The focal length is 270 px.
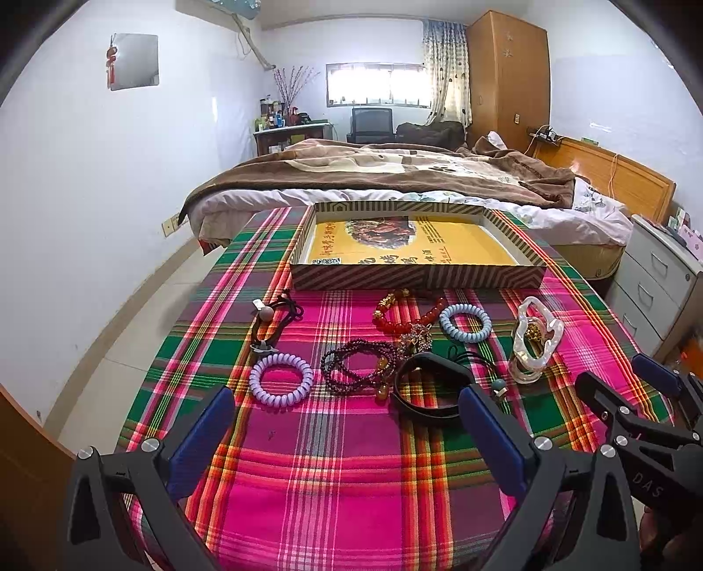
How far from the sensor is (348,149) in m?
1.367

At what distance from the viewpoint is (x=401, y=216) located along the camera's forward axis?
475 mm

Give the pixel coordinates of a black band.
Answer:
[429, 387]

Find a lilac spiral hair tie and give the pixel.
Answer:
(281,385)

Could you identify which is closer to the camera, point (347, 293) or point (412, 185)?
point (347, 293)

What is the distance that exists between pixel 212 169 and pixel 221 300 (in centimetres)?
193.9

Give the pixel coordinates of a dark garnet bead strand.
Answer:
(356, 367)

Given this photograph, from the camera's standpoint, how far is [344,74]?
2151 mm

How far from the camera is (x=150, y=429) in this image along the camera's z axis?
0.538ft

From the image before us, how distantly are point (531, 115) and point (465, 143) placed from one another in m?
0.836

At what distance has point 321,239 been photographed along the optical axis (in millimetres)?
413

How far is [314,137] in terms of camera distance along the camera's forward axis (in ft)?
7.748

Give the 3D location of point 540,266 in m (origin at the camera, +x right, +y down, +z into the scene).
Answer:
(0.243, -0.051, 0.277)

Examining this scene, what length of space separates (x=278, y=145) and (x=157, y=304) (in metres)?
2.104

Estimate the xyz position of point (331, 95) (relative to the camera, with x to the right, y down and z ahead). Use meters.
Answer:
(-0.182, -2.312, 2.288)

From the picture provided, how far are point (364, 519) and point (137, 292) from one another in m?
1.511

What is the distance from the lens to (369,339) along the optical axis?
9.71 inches

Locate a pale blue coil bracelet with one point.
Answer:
(466, 323)

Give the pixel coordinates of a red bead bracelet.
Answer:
(407,314)

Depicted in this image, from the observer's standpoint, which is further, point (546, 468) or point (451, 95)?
point (451, 95)

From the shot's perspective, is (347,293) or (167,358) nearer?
(167,358)

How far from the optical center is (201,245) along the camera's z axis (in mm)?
932
